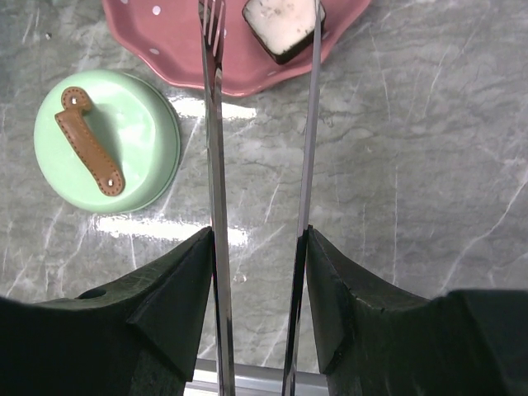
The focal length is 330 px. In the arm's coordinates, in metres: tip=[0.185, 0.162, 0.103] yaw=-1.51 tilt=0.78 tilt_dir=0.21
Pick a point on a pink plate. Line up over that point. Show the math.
Pink plate: at (182, 42)
Going straight down, the gripper lands at: (284, 207)
Error right in the picture: about -0.073 m
Error up in the picture: about 0.121 m
Picture right, in the arm's axes = (cos(yaw), sin(yaw)) = (cos(-1.51), sin(-1.51)) = (0.061, -0.998)
Picture up, in the arm's axes = (-sin(yaw), cos(yaw)) = (0.998, 0.061)
Move = error right * picture right + error up * picture up = -0.073 * (0.061, -0.998) + 0.121 * (0.998, 0.061) = (0.116, 0.080) m
Target = tip + move = (0.185, 0.162) + (0.116, 0.080) = (0.301, 0.242) m
Distance to move = sqrt(0.116^2 + 0.080^2) = 0.141 m
Lined up before moving (within 0.02 m)? 0.141 >= 0.02, so no
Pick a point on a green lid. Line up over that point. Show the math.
Green lid: at (108, 140)
Going straight down, the gripper lands at: (284, 207)
Error right in the picture: about -0.122 m
Error up in the picture: about 0.050 m
Picture right, in the arm's axes = (cos(yaw), sin(yaw)) = (cos(-1.51), sin(-1.51)) = (0.061, -0.998)
Picture up, in the arm's axes = (-sin(yaw), cos(yaw)) = (0.998, 0.061)
Move = error right * picture right + error up * picture up = -0.122 * (0.061, -0.998) + 0.050 * (0.998, 0.061) = (0.042, 0.125) m
Target = tip + move = (0.185, 0.162) + (0.042, 0.125) = (0.227, 0.287) m
Distance to move = sqrt(0.042^2 + 0.125^2) = 0.132 m
Lined up before moving (within 0.02 m)? 0.132 >= 0.02, so no
